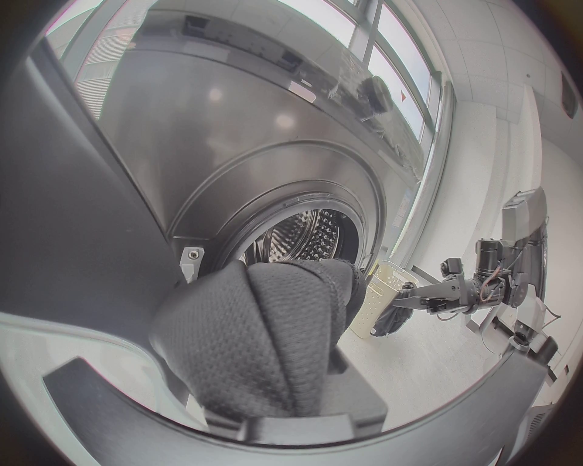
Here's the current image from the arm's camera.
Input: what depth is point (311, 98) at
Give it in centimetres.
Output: Depth: 13.7 cm.
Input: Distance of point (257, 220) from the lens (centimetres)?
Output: That's 18.1 cm.
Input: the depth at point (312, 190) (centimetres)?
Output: That's 20.6 cm.
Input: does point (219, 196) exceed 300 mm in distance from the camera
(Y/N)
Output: N.
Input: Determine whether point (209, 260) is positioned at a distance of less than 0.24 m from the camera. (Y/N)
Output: Y.
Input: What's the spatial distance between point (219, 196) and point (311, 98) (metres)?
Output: approx 0.145 m
